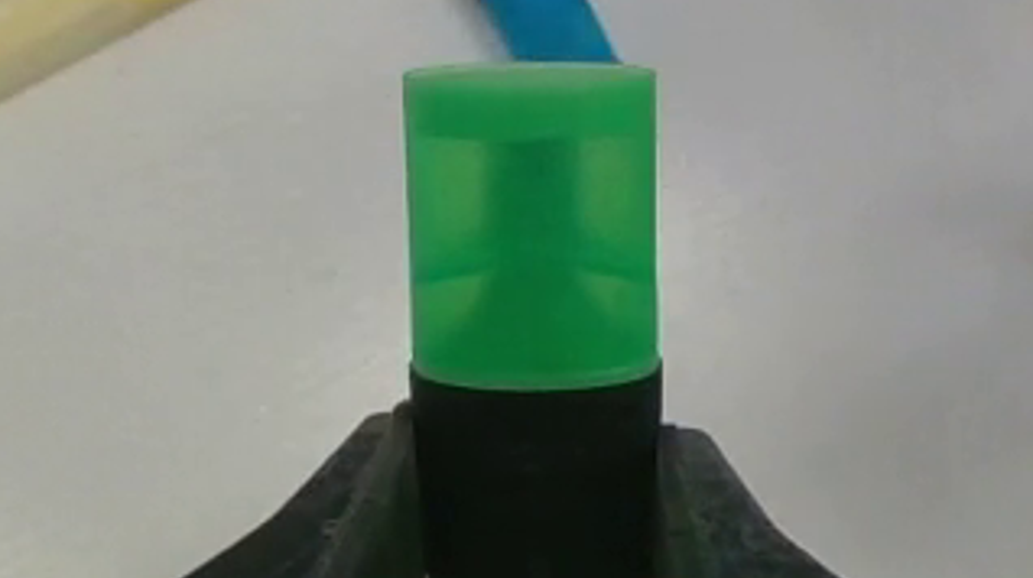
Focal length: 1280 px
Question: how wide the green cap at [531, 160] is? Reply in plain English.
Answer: 25mm

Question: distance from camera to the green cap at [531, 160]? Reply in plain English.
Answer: That's 125mm.

